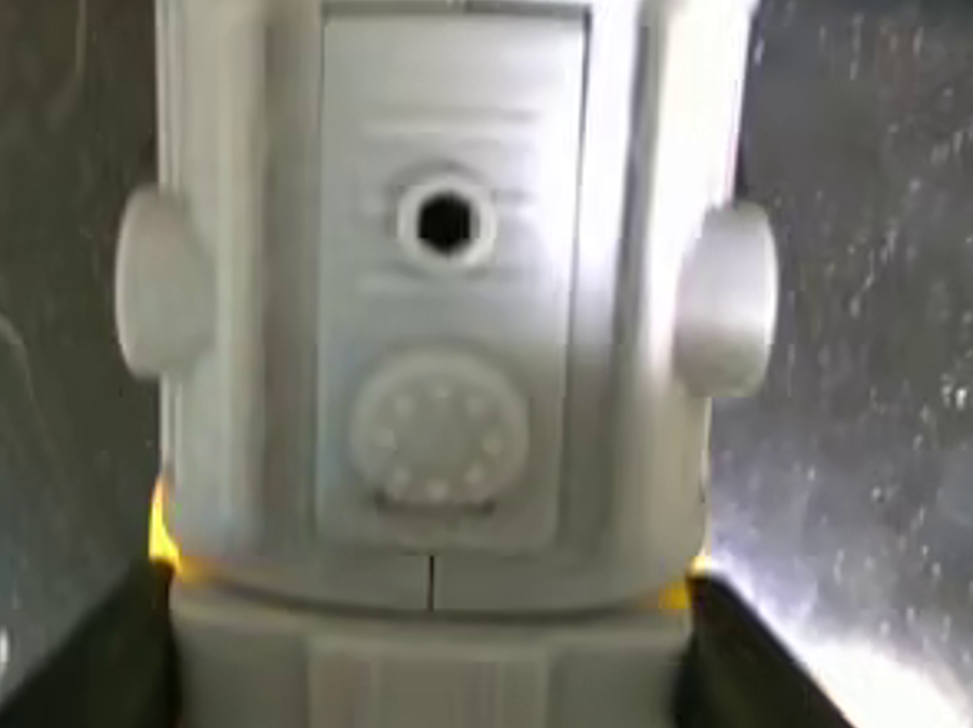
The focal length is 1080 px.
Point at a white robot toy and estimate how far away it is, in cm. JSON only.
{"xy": [445, 276], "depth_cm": 7.7}
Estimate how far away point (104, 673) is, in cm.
7.7
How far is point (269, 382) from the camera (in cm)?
8.0
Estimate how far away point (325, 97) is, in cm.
7.6
